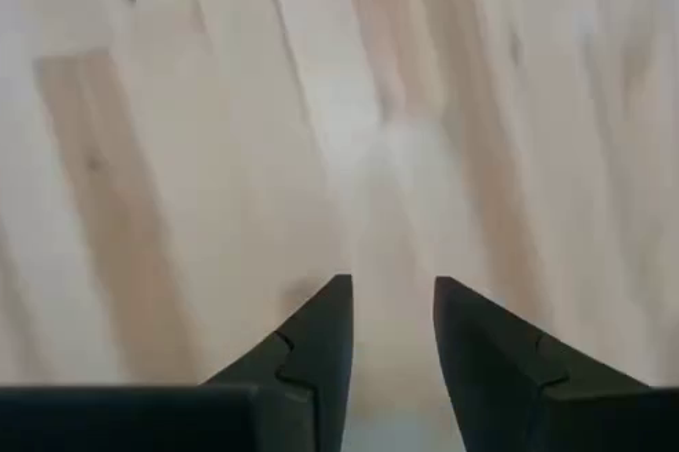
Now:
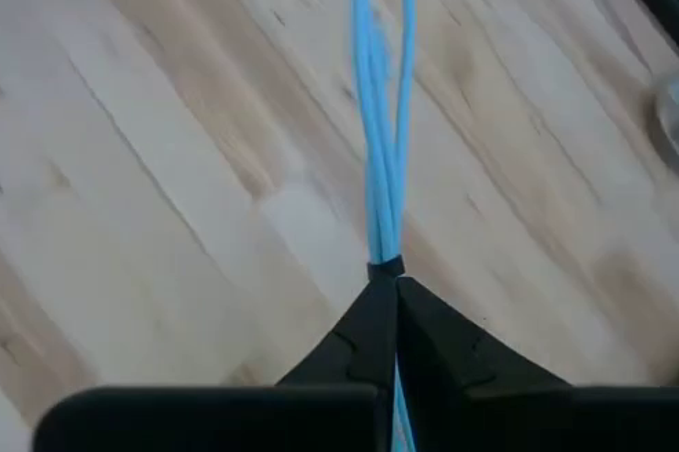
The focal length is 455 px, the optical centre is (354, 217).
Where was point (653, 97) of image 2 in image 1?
out of view
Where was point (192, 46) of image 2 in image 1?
out of view
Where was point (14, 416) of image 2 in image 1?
[80, 241]
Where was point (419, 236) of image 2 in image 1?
[527, 219]
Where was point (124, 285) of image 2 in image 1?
[224, 154]
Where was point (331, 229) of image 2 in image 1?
[445, 177]
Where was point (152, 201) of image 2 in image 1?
[280, 77]
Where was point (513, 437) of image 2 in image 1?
on the gripper
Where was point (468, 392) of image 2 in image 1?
on the gripper
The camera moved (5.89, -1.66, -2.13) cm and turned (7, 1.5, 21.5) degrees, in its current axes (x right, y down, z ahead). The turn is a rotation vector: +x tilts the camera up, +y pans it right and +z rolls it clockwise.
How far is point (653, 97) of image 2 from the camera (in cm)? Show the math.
In image 1: out of view, so can't triangulate
Estimated depth ~ 38.0 cm
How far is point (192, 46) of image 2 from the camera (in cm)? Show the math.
In image 1: out of view, so can't triangulate
Estimated depth ~ 31.2 cm
